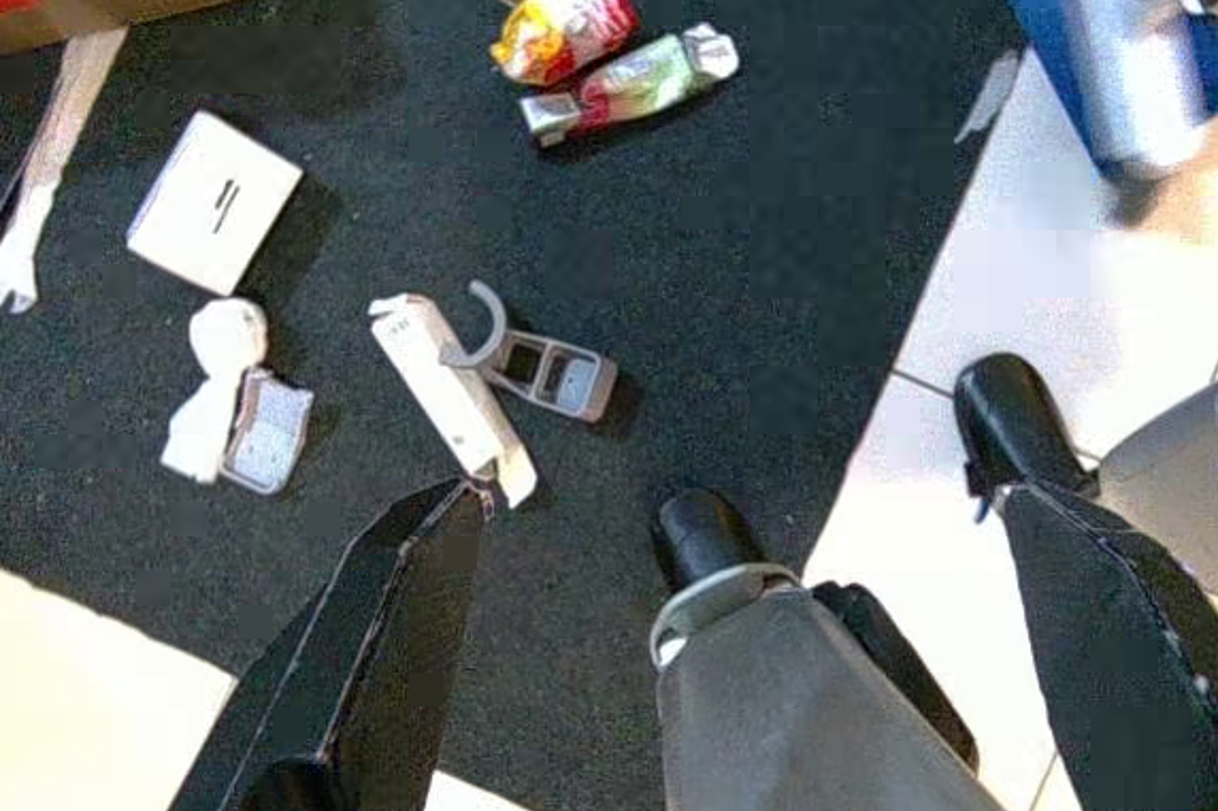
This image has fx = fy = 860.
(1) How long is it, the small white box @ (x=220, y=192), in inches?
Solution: It comes to about 4.1in.
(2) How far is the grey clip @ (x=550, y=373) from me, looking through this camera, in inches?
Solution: Looks like 24.1in.
